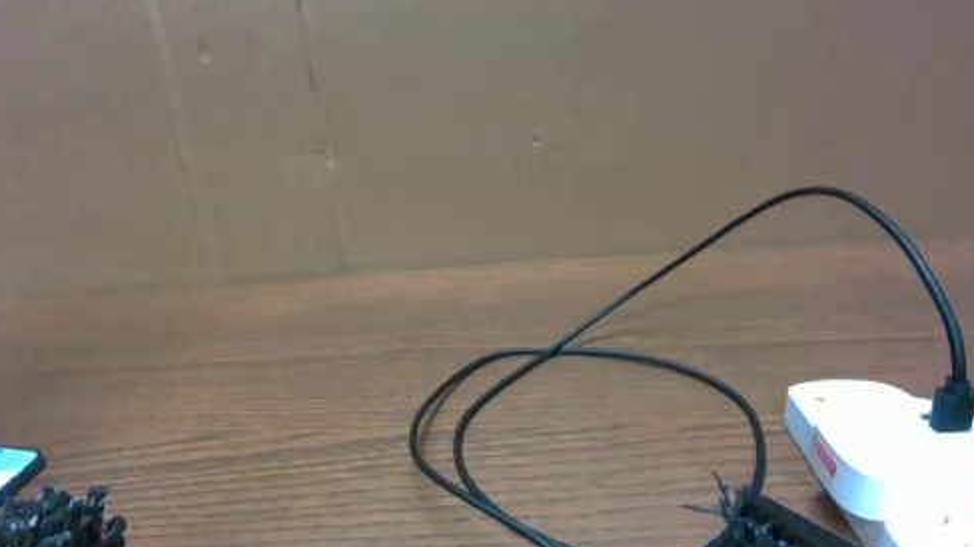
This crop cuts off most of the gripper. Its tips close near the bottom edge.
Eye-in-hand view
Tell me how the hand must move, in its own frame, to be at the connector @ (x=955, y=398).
Right 238 mm; down 91 mm; forward 168 mm
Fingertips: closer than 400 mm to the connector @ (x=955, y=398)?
Yes
